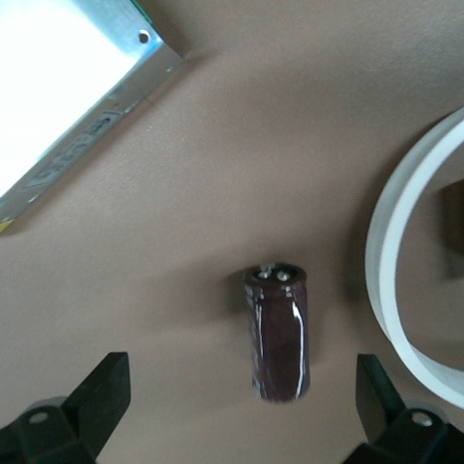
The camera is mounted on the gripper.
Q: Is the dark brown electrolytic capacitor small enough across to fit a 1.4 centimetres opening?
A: no
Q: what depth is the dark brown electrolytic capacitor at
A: about 17.6 centimetres
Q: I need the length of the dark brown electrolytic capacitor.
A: about 6.6 centimetres
